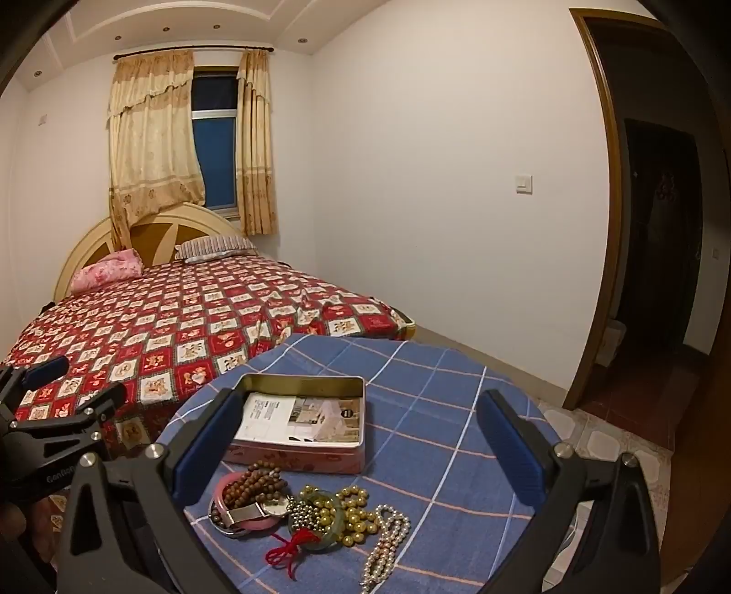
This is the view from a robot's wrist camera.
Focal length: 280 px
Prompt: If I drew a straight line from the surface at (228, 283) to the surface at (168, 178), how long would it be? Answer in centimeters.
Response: approximately 140.9 cm

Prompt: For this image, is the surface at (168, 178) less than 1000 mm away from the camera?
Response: no

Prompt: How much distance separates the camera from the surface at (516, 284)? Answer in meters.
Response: approximately 1.257 m

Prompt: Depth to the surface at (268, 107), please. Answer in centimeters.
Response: approximately 199.1 cm

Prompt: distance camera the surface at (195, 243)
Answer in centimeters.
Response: approximately 180.5 cm

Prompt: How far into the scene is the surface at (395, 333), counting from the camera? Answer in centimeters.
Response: approximately 77.8 cm

